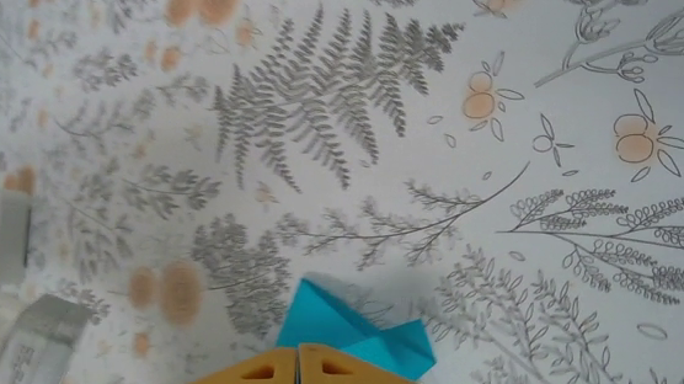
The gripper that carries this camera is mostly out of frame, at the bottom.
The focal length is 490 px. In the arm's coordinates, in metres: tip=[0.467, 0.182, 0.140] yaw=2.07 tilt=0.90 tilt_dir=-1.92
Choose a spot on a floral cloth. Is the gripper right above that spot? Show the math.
Floral cloth: at (412, 102)
Going straight down, the gripper lands at: (500, 322)
Offset right in the picture ≈ -0.030 m
Offset up in the picture ≈ 0.095 m
Picture right, in the arm's axes = (cos(yaw), sin(yaw)) = (cos(2.07), sin(2.07)) = (-0.479, 0.878)
Picture up, in the arm's axes = (-sin(yaw), cos(yaw)) = (-0.878, -0.479)
Move = offset right · picture right + offset up · picture up = -0.030 · (-0.479, 0.878) + 0.095 · (-0.878, -0.479) = (-0.069, -0.072) m
Goal = tip + move = (0.467, 0.182) + (-0.069, -0.072) = (0.398, 0.110) m
Distance to move = √((-0.069)² + (-0.072)²) = 0.100 m
Lined up (within 0.02 m)? 0.100 ≥ 0.02, so no
